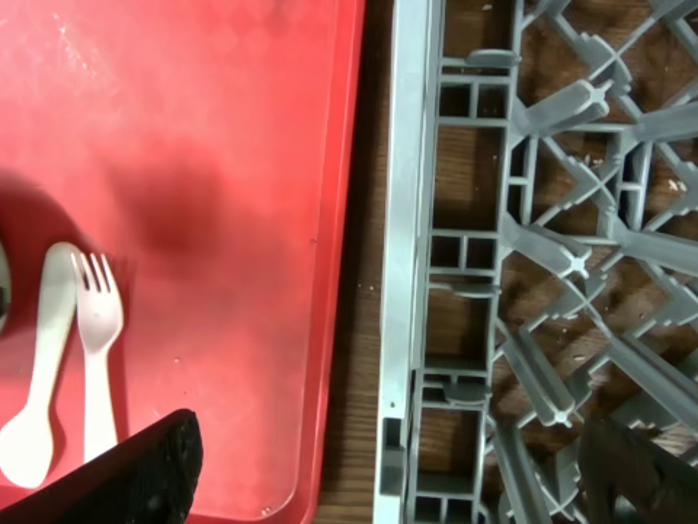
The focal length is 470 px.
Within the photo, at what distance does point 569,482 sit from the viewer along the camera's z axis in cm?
23.1

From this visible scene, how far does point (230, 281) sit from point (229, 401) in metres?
0.07

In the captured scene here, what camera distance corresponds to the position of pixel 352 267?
25.2 cm

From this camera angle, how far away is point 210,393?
27.7 centimetres

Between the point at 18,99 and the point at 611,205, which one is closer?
the point at 611,205

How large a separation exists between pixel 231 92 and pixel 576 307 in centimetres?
19.7

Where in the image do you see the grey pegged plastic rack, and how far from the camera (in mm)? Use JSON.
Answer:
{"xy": [627, 219], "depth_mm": 215}

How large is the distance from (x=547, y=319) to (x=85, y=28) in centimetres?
28.1

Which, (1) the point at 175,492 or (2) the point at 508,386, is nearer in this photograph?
(1) the point at 175,492

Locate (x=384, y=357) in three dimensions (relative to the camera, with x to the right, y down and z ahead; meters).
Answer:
(0.012, 0.031, 0.152)

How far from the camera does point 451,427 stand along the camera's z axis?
25.8 centimetres

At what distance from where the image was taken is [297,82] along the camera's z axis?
0.24 m

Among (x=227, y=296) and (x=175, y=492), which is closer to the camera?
(x=175, y=492)

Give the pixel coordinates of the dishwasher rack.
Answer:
(627, 262)

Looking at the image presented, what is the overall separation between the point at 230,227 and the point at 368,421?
0.13 meters

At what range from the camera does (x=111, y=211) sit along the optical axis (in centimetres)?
26.6

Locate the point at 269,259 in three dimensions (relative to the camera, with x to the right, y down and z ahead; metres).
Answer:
(-0.041, -0.001, 0.257)

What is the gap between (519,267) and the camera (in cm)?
23.8

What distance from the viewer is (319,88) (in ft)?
0.78
